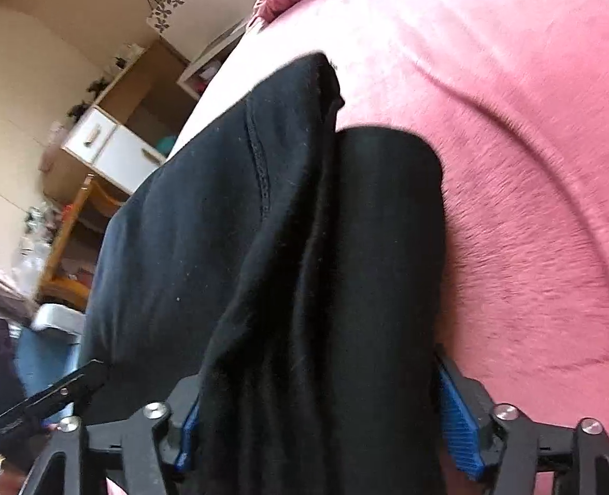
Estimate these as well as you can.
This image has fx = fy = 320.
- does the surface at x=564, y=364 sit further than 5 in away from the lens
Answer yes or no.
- no
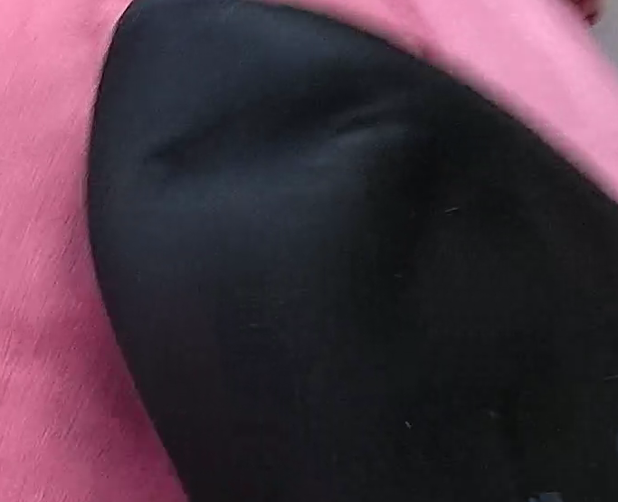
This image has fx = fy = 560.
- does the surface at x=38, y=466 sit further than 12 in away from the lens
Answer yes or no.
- no
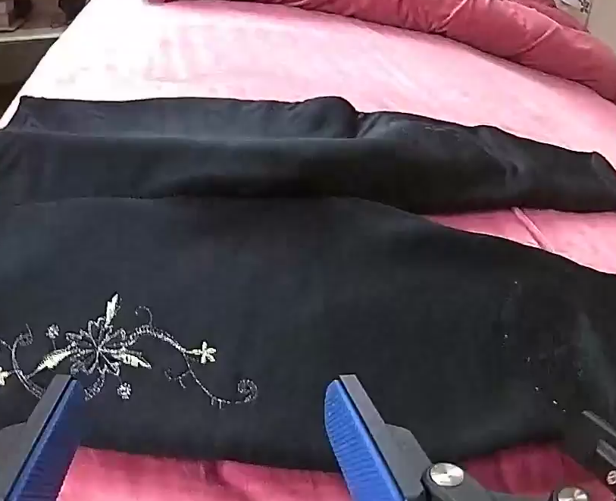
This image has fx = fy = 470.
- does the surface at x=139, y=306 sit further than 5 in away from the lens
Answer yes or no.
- yes
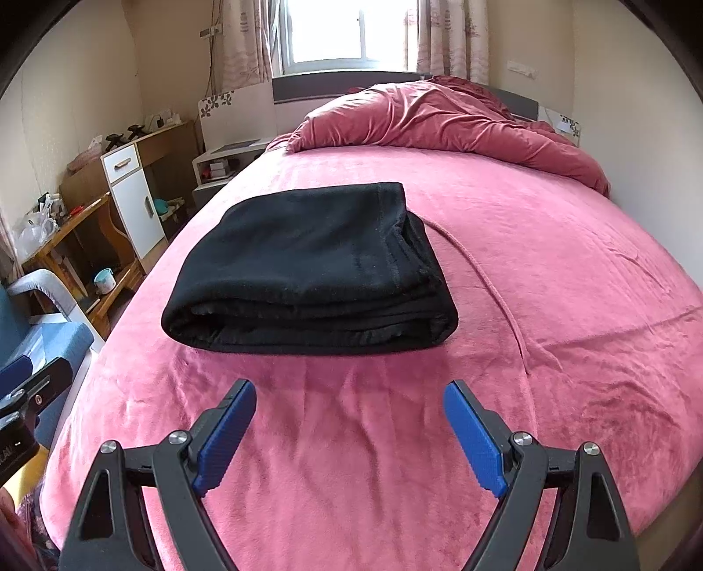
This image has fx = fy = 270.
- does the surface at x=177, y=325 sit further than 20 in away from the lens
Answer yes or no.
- no
